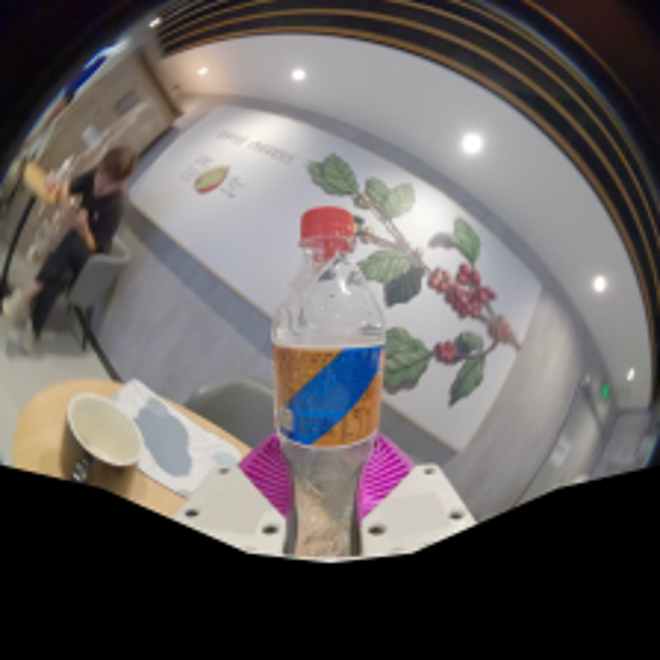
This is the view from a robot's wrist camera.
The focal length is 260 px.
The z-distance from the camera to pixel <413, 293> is 1.24 m.
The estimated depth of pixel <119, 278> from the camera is 1.32 m.
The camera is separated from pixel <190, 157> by 1.36 m.
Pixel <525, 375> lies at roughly 1.24 m from the camera.
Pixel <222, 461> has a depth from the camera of 0.40 m.
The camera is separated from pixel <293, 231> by 1.28 m.
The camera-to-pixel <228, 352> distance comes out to 1.27 m.
